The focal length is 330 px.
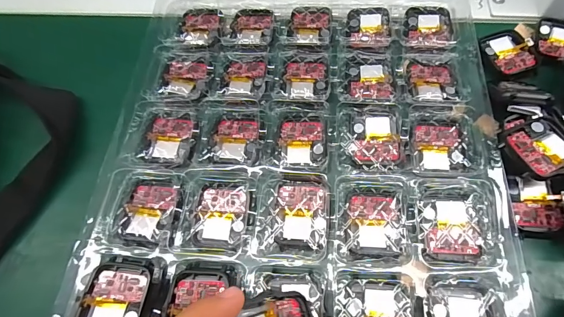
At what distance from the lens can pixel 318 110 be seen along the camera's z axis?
24.0cm

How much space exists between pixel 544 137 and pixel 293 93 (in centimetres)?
17.0

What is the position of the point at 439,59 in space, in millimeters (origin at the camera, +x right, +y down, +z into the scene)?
(124, -78, 248)

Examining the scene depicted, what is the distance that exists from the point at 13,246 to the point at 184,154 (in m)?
0.130

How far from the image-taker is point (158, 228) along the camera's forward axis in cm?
22.0

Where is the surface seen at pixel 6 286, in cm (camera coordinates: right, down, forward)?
(-18.2, 8.4, 23.8)

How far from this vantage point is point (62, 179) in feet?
0.848

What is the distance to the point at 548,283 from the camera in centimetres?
19.3

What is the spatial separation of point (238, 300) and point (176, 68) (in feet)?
0.643

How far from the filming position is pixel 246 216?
220 mm

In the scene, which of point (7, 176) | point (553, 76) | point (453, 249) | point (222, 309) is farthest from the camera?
point (7, 176)

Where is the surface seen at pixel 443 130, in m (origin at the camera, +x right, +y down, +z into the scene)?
(0.116, -0.020, 0.229)

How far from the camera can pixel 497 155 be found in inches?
7.96

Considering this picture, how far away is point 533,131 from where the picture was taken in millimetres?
204

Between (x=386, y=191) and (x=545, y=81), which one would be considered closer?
(x=386, y=191)

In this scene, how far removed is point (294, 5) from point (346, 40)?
0.061 meters

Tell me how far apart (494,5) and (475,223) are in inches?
8.17

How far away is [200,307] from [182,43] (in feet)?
0.717

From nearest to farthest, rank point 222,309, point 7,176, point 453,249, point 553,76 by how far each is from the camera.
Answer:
point 222,309, point 453,249, point 553,76, point 7,176

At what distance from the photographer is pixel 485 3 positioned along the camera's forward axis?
0.926ft

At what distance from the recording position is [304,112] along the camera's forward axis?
9.48 inches

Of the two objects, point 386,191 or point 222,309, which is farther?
point 386,191

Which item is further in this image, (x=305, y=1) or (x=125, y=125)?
(x=305, y=1)
